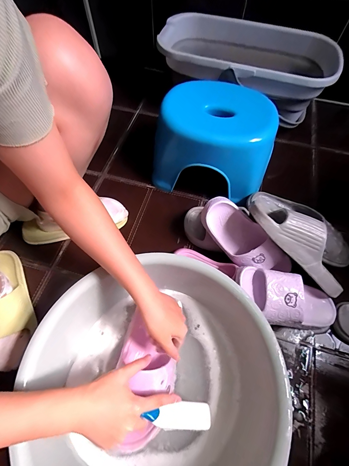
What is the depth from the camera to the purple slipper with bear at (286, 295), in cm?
46.8
